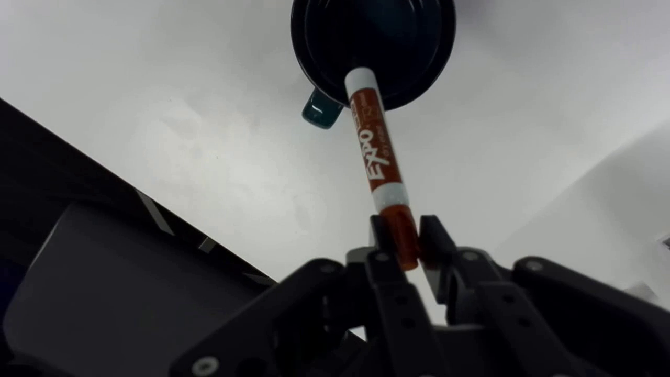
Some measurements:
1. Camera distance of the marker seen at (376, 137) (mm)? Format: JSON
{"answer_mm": 192}
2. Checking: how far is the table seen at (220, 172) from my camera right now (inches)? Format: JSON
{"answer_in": 15}
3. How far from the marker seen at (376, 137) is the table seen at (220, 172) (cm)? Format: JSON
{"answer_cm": 24}
